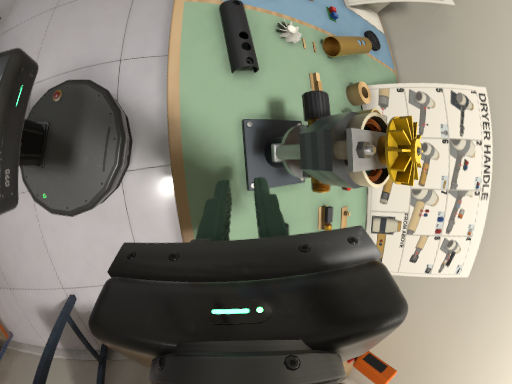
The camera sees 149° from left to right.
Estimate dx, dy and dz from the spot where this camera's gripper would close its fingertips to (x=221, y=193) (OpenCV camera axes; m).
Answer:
(-0.013, 0.003, -0.025)

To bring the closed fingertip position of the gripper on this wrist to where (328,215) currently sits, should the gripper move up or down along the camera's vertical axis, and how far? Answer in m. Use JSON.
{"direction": "down", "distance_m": 0.040}

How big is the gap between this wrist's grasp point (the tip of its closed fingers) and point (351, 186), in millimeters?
87

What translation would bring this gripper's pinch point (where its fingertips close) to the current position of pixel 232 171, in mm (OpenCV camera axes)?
(-17, -23, 75)

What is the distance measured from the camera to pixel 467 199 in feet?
0.753

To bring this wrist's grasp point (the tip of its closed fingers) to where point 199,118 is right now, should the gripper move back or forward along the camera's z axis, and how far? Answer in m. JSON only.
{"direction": "forward", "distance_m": 0.048}

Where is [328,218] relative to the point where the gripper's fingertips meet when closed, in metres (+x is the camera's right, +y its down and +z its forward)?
(0.127, 0.044, 0.133)

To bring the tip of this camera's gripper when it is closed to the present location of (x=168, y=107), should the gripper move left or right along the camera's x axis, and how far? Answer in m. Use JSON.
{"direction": "left", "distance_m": 0.088}

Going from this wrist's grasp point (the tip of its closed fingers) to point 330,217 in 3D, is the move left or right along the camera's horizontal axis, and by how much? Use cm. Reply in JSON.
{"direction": "right", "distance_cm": 13.1}

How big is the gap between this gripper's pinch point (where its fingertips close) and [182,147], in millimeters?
98

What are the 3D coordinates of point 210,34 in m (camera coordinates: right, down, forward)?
(-0.060, -0.207, 0.195)

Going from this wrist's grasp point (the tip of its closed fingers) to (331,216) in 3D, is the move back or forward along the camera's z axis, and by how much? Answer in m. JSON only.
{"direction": "forward", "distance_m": 0.136}

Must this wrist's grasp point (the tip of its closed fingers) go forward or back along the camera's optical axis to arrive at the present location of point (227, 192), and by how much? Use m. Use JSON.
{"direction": "back", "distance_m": 0.022}

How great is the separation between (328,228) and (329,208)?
1.33 inches

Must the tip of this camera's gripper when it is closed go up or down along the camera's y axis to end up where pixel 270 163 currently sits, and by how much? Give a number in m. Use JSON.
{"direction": "up", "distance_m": 0.034}

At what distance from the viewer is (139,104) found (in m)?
0.787

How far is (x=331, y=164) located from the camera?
122mm

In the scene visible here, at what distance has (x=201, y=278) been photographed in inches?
2.37
